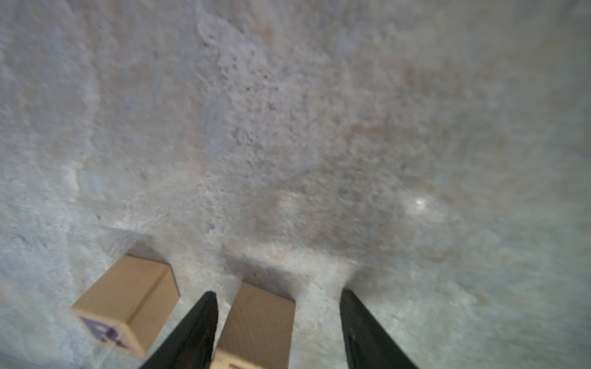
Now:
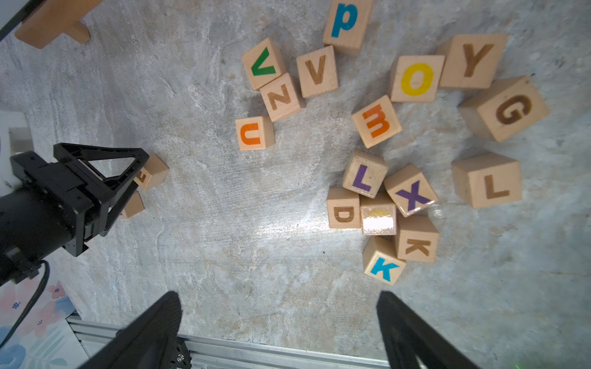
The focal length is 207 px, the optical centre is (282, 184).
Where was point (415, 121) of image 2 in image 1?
out of view
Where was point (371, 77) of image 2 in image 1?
out of view
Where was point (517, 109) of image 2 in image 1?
out of view
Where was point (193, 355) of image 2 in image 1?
out of view
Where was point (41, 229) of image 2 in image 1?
out of view
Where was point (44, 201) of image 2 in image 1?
out of view
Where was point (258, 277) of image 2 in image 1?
out of view
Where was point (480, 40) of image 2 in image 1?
out of view
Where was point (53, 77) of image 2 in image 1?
out of view
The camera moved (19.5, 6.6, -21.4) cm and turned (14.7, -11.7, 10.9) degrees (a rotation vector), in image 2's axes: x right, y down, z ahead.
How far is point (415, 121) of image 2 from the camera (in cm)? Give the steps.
In image 1: out of view, so can't triangulate
Depth ≈ 18.4 cm
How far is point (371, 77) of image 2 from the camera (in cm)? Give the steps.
In image 1: out of view, so can't triangulate
Depth ≈ 18.4 cm
